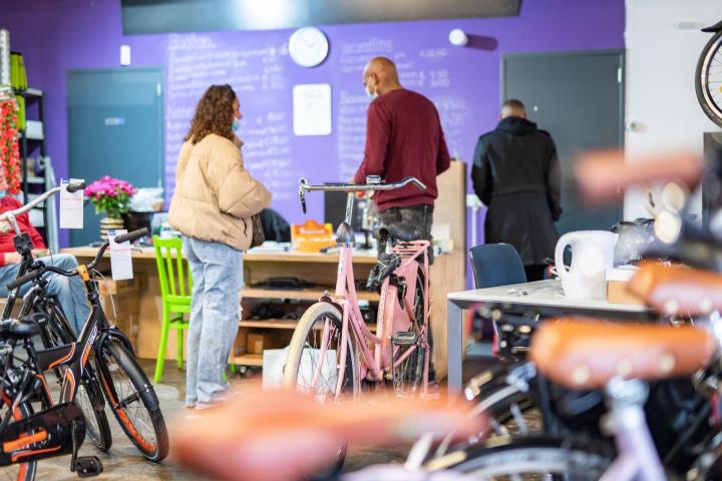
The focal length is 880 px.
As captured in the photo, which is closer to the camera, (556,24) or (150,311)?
(150,311)

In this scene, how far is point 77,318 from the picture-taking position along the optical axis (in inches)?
188

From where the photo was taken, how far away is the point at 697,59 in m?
6.37

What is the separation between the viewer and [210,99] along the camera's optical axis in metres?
3.98

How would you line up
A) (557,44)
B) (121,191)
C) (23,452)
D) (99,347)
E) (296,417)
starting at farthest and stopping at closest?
(557,44), (121,191), (99,347), (23,452), (296,417)

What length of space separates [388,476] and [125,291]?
4.62 meters

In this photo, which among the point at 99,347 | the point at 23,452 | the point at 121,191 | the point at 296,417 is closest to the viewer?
the point at 296,417

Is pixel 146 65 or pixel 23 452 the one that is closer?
pixel 23 452

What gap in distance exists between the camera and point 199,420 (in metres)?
0.99

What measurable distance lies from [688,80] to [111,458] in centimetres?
492

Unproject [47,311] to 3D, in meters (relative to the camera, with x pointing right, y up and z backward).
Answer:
(-1.19, -0.27, -3.34)

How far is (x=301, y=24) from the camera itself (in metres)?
7.38

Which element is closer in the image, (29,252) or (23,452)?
(23,452)

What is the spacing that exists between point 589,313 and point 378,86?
2065mm

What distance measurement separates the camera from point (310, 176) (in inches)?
293

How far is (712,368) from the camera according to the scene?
149 centimetres

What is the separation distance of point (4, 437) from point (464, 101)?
5.08 meters

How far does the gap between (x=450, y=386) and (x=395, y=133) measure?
1.71 meters

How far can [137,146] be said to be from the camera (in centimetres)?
779

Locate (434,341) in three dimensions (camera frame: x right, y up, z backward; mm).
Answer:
(404, -552, -4805)

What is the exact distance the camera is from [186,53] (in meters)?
7.68

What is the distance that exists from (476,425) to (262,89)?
646 centimetres

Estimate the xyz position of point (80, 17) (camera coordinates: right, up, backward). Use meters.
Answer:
(-2.56, 2.03, -8.00)
